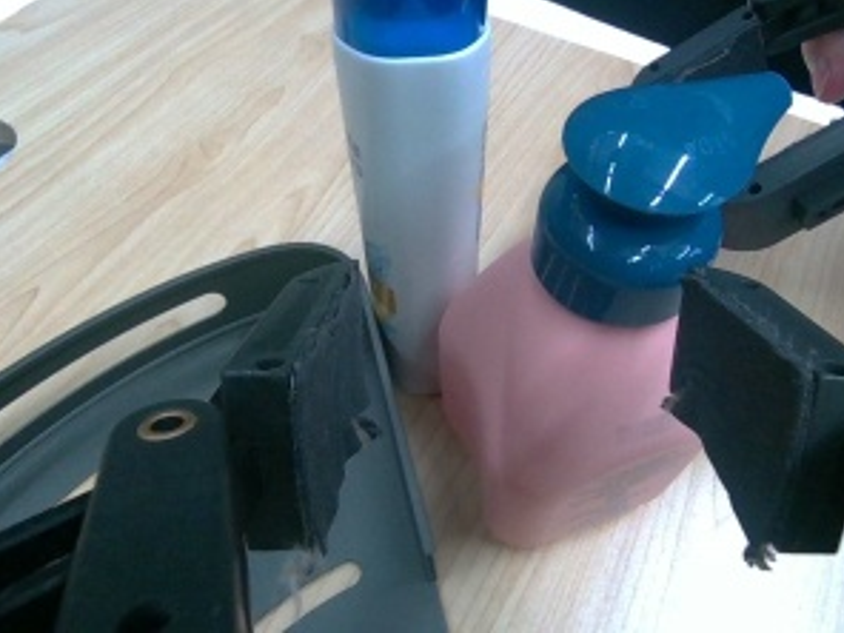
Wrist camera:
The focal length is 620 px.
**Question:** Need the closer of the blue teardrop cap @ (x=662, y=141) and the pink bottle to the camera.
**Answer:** Checking the blue teardrop cap @ (x=662, y=141) against the pink bottle, the one with less depth is the blue teardrop cap.

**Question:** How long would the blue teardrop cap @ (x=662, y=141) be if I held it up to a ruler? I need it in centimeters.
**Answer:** The span of the blue teardrop cap @ (x=662, y=141) along its longest direction is 3.8 centimeters.

